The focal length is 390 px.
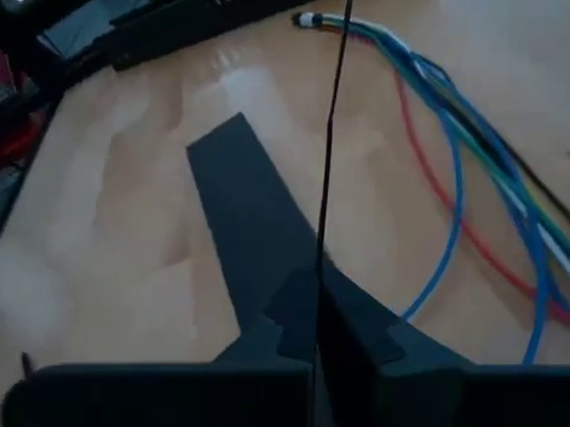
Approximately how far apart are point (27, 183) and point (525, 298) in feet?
1.543

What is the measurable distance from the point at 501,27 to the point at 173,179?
9.57 inches

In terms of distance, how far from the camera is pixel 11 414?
3.6cm

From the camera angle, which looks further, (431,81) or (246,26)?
(246,26)

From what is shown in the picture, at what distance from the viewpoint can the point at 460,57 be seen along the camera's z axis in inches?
9.69

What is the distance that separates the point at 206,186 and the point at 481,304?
17.5 centimetres

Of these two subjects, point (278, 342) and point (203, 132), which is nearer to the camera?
point (278, 342)

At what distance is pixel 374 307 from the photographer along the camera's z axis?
3.13 inches

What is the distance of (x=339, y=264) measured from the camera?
0.189 meters

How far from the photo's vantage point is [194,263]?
0.757 ft

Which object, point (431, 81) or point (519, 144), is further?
point (431, 81)

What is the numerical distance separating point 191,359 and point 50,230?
0.222 meters

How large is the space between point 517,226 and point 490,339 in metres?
0.051

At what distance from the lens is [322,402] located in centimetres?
14.6

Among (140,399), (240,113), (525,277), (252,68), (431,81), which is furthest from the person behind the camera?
(252,68)

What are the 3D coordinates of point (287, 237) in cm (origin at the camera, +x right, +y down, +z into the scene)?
(0.1, 1.3, 20.7)

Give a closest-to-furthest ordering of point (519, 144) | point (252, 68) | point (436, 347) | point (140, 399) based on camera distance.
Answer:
1. point (140, 399)
2. point (436, 347)
3. point (519, 144)
4. point (252, 68)

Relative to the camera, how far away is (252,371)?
3.6 cm

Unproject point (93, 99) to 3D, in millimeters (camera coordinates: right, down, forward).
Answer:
(-248, -148, 507)

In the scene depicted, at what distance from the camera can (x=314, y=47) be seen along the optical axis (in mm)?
334

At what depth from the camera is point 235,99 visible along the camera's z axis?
0.335 metres

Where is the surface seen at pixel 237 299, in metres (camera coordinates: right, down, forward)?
(-0.023, 0.042, 0.195)

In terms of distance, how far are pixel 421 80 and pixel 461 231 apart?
11.6 cm
